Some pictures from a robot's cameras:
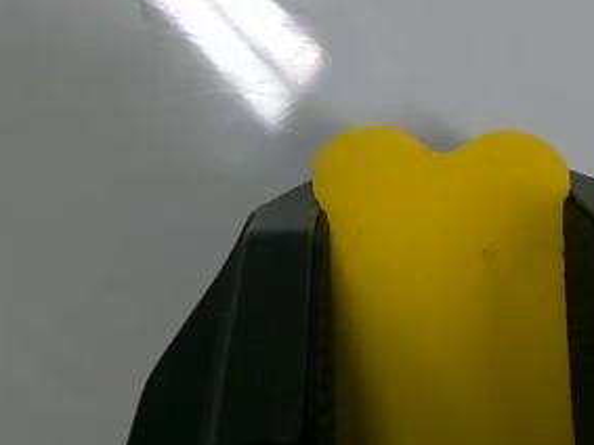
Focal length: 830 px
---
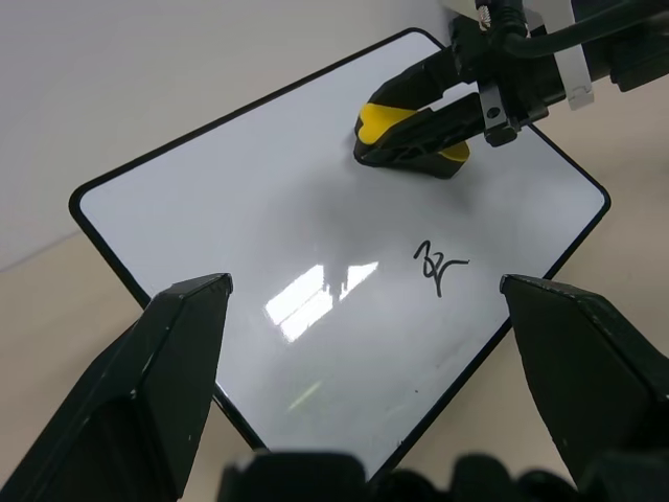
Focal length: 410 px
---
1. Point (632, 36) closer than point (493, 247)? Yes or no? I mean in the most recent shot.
yes
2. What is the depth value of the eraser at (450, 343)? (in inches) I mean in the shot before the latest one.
3.2 inches
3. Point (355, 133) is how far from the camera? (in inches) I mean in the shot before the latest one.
3.5 inches
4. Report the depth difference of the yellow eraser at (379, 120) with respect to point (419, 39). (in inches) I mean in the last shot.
-2.1 inches
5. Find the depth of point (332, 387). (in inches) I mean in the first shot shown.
3.2 inches
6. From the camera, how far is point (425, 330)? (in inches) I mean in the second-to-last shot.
3.2 inches
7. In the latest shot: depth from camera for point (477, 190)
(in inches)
9.9 inches
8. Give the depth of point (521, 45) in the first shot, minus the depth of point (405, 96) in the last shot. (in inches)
-4.6 inches
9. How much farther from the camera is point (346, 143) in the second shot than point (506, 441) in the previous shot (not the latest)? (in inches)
6.3 inches
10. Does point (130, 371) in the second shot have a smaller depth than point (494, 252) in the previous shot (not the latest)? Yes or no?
yes
